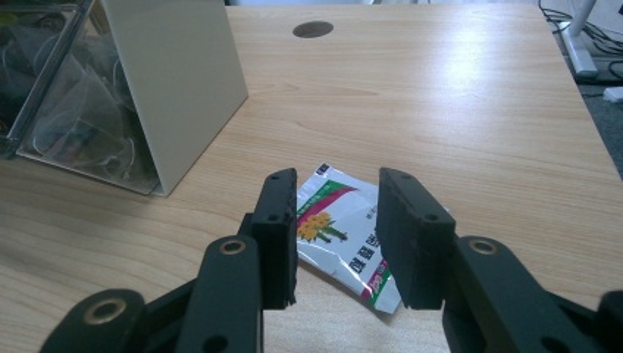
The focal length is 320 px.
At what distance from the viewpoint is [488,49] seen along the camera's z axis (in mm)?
309

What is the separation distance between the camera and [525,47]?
0.303 m

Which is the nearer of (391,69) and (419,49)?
(391,69)

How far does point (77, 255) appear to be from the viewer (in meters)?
0.191

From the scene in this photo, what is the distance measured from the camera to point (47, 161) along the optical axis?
151 mm

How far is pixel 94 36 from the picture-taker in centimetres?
16.1

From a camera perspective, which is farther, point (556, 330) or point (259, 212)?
point (259, 212)

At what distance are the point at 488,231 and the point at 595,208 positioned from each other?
0.063 metres

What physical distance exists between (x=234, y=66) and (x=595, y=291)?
0.272 meters

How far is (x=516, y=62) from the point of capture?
11.29 inches

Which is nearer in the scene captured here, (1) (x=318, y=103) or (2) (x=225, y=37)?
(2) (x=225, y=37)

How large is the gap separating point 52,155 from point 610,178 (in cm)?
30.4

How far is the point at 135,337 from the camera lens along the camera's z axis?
50 millimetres

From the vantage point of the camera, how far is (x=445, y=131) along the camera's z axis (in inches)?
9.14

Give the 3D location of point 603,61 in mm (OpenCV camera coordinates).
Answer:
(1302, -512, 1416)

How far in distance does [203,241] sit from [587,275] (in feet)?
0.652

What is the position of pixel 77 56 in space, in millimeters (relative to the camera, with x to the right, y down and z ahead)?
(-117, -60, 158)

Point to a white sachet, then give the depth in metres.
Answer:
(346,236), 0.169 metres
